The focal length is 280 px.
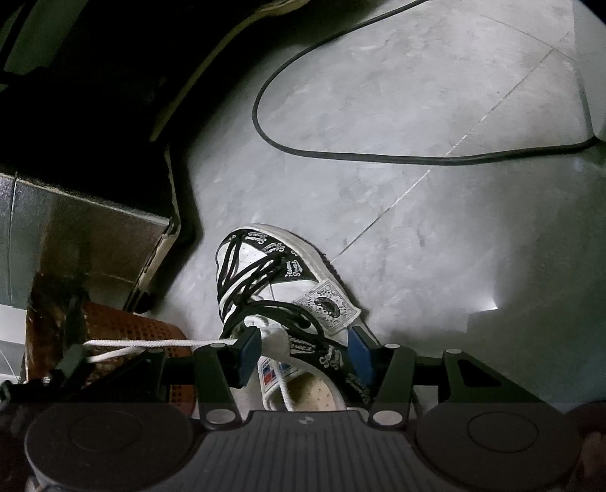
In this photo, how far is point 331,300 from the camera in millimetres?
232

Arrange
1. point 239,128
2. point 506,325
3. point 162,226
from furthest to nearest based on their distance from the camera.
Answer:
point 239,128 > point 162,226 > point 506,325

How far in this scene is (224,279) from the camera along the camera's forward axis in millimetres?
293

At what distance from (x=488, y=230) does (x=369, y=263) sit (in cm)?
11.5

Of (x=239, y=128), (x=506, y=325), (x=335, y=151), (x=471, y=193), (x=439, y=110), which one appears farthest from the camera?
(x=239, y=128)

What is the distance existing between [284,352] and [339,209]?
0.594ft

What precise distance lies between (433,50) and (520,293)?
300 millimetres

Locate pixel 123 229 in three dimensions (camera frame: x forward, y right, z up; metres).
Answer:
(0.356, -0.268, 0.059)

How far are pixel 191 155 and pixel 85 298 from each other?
0.396 meters

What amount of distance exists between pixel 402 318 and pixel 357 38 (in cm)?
41.2

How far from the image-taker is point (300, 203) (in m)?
0.328

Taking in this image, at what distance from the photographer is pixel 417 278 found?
22.8cm

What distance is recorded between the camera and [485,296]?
0.188 m

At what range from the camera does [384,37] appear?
0.291m

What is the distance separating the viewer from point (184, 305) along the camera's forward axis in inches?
17.99

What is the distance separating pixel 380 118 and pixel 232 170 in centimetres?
26.0

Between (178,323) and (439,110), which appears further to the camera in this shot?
(178,323)

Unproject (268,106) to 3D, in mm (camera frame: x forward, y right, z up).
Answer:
(417, -59, 275)

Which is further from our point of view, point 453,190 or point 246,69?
point 246,69

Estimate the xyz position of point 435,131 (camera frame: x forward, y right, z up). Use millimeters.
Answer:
(234, 133, 137)

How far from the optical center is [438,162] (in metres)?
0.229

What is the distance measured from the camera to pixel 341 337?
0.213 metres

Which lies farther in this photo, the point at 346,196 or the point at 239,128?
the point at 239,128
